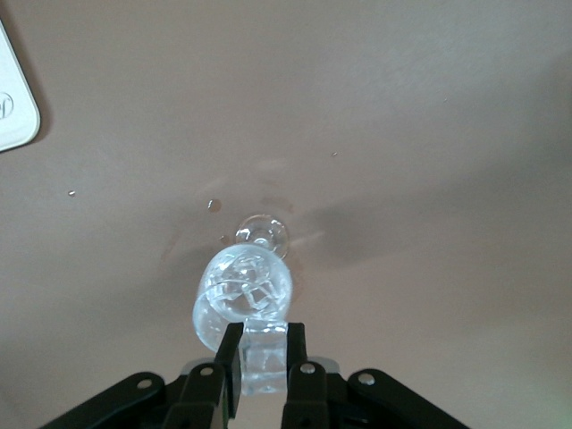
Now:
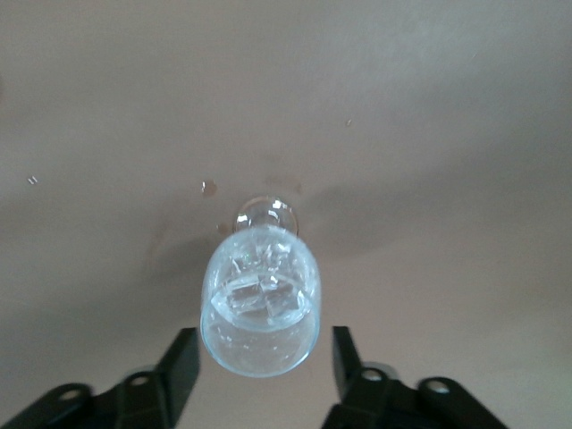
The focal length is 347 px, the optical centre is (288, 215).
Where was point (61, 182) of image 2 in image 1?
[94, 196]
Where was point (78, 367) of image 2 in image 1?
[100, 351]
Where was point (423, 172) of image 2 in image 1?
[399, 198]
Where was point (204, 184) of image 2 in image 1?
[210, 202]
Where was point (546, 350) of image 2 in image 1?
[512, 362]
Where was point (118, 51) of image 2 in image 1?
[145, 91]
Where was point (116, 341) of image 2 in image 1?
[133, 331]
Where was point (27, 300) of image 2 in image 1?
[62, 292]
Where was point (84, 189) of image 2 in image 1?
[112, 203]
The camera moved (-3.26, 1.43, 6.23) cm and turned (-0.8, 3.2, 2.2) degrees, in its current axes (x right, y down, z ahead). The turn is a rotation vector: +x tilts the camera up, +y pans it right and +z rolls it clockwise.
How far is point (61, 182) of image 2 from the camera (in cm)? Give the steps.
Same point in image 1: (94, 196)
Lens distortion: small
Corrected for the turn = (94, 196) rotated by (0.8, -3.2, -2.2) degrees = (67, 199)
Disparity in y = 199 - 182 = 17 px
Pixels from centre = 199 - 215 = -16 px
Depth = (focal length · move down - pixels from centre · move ahead) / disparity = (347 · 1.43 - (-16) · 6.23) / 17 = (496.21 - (-99.68)) / 17 = 595.89 / 17 = 35.1 cm
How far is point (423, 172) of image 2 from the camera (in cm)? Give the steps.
Same point in image 1: (399, 198)
Lens distortion: small
Corrected for the turn = (399, 198) rotated by (0.8, -3.2, -2.2) degrees = (377, 190)
Disparity in x = 377 - 423 = -46 px
Pixels from centre = 377 - 288 = 89 px
Depth = (focal length · move right - pixels from centre · move ahead) / disparity = (347 · (-3.26) - 89 · 6.23) / (-46) = (-1131.22 - 554.47) / (-46) = -1685.69 / (-46) = 36.6 cm
